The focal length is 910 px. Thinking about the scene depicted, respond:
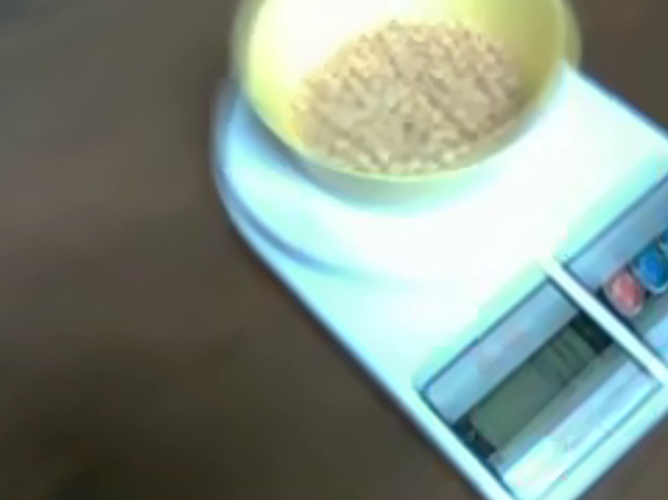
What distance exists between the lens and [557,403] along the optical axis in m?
0.321

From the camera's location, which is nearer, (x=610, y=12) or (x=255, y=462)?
(x=255, y=462)

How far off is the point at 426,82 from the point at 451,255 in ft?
0.237

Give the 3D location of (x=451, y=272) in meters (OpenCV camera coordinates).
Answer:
(0.043, 0.008, 0.339)

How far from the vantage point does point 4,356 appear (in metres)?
0.377

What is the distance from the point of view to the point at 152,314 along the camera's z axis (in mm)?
378

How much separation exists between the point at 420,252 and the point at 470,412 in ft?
0.196

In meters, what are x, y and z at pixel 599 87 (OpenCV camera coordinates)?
(0.118, -0.073, 0.406)

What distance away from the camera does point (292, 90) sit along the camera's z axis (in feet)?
1.176

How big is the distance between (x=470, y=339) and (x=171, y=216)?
147 millimetres

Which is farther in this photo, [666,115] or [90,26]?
[90,26]

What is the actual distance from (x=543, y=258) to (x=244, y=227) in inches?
4.61

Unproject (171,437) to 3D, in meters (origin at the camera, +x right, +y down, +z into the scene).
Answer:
(-0.063, 0.072, 0.350)

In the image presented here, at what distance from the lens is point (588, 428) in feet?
1.040

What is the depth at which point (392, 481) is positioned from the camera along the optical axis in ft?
1.089

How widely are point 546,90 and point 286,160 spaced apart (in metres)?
0.101

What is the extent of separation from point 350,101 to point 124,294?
12.6cm

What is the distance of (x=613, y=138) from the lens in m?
0.364

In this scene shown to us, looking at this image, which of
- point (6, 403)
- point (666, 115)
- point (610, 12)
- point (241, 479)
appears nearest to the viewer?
point (241, 479)

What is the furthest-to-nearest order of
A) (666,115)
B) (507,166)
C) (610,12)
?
(610,12) > (666,115) > (507,166)

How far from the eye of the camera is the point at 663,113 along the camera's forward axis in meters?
0.396

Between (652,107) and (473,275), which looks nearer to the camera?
(473,275)

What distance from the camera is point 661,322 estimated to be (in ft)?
1.088
